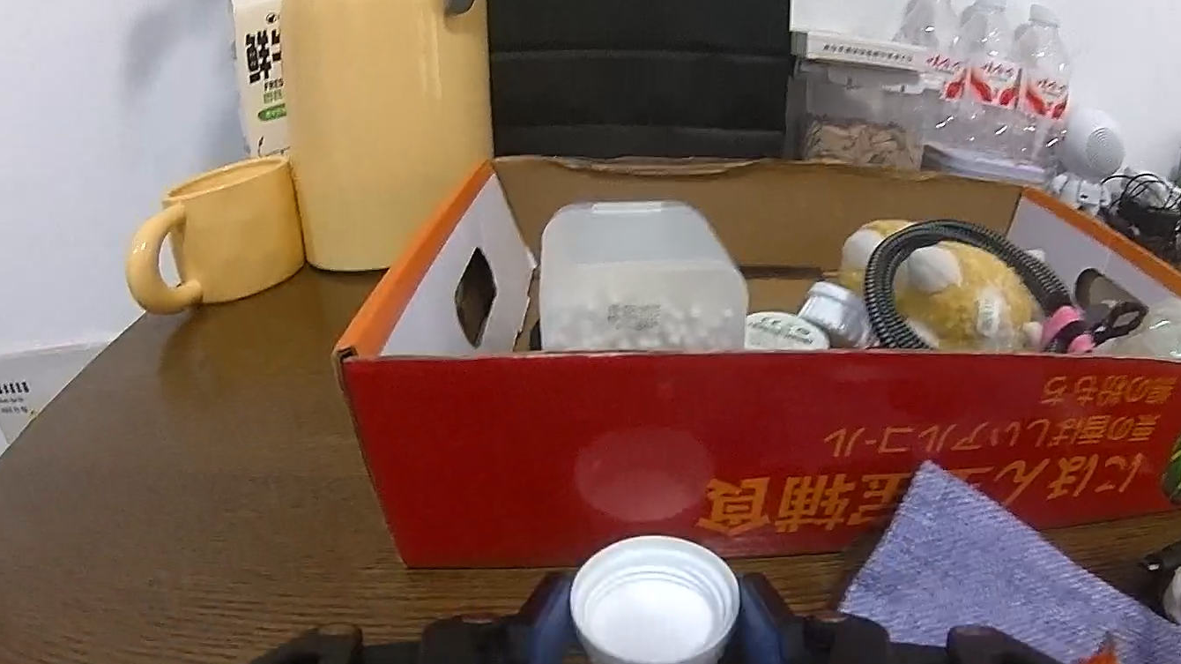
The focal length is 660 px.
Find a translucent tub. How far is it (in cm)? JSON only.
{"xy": [638, 287], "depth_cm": 20.1}
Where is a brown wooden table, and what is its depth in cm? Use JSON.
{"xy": [176, 543], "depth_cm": 18.5}
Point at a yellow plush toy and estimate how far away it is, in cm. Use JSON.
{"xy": [950, 291], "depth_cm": 22.8}
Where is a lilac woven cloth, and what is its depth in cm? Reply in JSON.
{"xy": [1015, 613], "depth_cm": 15.6}
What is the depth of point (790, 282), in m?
0.365
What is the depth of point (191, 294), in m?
0.339
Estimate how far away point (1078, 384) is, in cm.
15.8
